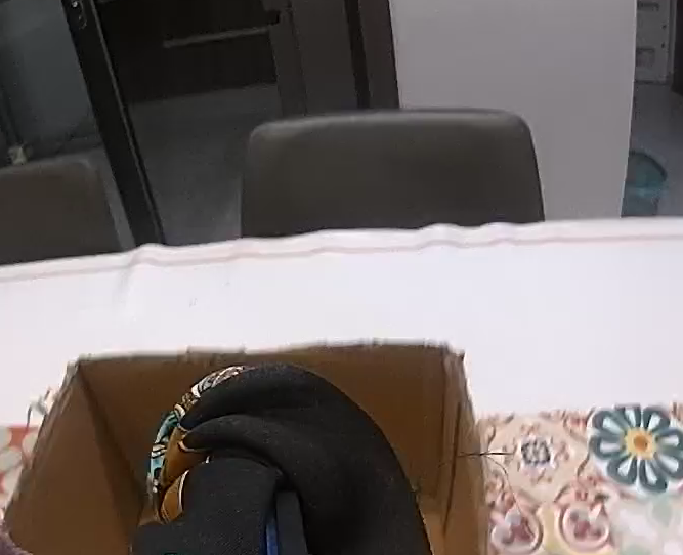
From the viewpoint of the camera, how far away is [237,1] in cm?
324.9

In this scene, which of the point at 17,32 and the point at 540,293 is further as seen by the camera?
the point at 17,32

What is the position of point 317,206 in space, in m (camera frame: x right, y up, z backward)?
(-0.029, 0.089, -0.791)

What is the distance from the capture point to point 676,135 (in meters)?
2.761

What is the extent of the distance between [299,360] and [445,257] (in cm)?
37.8

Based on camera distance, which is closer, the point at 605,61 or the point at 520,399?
the point at 520,399

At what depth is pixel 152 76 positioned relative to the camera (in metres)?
3.492

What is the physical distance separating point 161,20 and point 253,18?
20.91 inches

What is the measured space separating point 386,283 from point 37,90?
4.659 feet

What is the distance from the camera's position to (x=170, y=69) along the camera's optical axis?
11.373 feet

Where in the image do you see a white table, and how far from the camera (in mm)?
(602, 297), 624 mm

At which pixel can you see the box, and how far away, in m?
(80, 532), 0.342 m

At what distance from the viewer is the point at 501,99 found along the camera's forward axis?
148.1cm

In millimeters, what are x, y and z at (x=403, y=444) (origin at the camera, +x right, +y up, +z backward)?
(42, -106, -395)

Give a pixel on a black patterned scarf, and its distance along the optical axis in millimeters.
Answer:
[295,451], 115 millimeters

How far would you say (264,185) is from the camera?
794 millimetres

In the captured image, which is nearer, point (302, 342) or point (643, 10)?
point (302, 342)

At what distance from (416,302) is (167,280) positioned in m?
0.290

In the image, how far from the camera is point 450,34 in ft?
4.561

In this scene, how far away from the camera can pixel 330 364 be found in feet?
1.194
